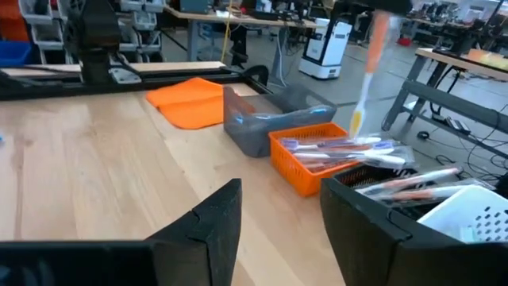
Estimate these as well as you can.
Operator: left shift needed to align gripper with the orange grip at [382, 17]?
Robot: no
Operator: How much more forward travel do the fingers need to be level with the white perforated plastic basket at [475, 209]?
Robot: ~0.192 m
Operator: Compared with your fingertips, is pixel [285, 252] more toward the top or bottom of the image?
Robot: bottom
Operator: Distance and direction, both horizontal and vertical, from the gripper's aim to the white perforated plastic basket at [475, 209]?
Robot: right by 0.282 m, down by 0.145 m
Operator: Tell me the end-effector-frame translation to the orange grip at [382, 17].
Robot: right by 0.097 m, up by 0.081 m, forward by 0.145 m
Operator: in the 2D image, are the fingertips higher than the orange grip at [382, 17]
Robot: no
